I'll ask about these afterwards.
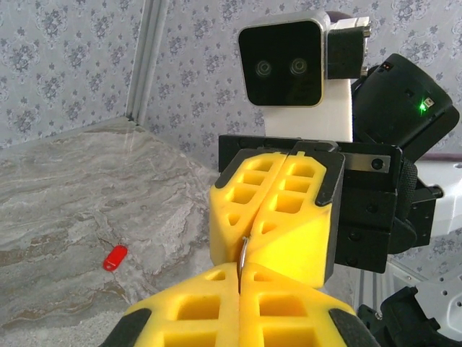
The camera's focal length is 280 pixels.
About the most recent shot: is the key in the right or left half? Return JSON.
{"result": "left"}
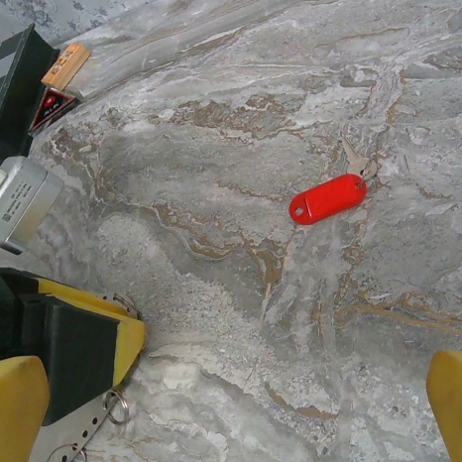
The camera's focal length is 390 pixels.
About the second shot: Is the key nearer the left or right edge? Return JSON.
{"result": "right"}
